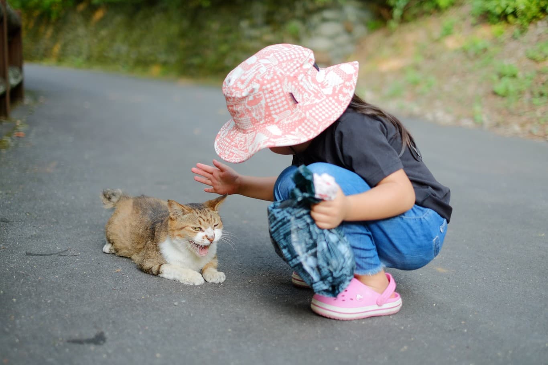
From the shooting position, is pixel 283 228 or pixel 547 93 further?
pixel 547 93

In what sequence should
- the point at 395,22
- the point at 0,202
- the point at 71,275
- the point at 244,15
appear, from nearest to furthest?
the point at 71,275
the point at 0,202
the point at 395,22
the point at 244,15

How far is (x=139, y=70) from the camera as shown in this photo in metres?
16.8

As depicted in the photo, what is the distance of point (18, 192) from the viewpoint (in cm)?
391

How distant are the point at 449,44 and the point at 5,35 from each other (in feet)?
24.9

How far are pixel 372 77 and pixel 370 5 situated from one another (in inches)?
118

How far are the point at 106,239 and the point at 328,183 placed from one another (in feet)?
5.55

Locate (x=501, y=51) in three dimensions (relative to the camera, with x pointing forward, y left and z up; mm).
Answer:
(8773, -3934, 2274)

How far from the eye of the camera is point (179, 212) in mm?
2764

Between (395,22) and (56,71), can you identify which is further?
(56,71)

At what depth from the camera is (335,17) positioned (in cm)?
1208

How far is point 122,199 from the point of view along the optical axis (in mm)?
3301

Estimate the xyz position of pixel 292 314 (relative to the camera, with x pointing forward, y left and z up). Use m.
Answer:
(2.37, -0.09, -0.62)

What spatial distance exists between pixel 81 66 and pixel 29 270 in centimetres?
1721

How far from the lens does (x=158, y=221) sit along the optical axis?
119 inches

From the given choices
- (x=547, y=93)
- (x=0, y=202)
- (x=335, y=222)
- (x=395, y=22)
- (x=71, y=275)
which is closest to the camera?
(x=335, y=222)

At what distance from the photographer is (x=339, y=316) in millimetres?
2305

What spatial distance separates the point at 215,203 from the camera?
2889 millimetres

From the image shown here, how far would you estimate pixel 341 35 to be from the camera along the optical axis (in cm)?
1208

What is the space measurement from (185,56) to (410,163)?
14.1m

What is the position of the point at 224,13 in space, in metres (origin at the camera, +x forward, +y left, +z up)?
(14.62, 1.42, 4.86)

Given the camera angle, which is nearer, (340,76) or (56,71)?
(340,76)

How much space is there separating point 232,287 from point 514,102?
6376 millimetres
